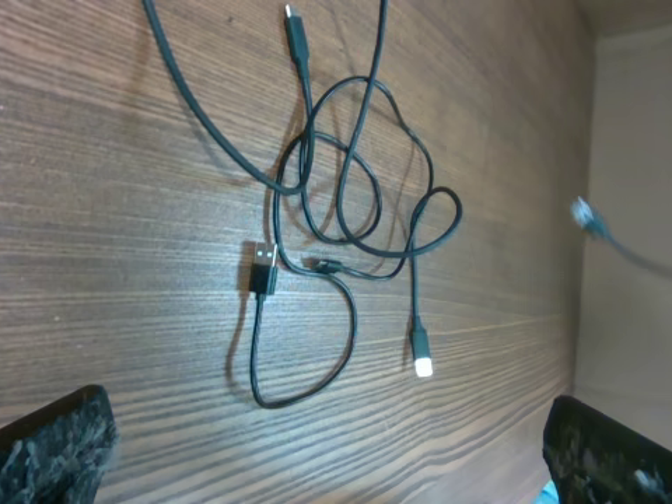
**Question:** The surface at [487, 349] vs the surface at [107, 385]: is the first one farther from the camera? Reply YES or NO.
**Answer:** YES

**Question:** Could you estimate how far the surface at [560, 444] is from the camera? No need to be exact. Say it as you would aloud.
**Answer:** Four inches

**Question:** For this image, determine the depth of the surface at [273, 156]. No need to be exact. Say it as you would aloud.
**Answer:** Ten inches

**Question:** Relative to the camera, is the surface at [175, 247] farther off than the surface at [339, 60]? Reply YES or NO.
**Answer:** NO

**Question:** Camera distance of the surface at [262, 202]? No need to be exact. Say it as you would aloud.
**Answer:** Ten inches

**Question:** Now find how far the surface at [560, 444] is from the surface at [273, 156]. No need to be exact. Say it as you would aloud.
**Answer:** Eight inches

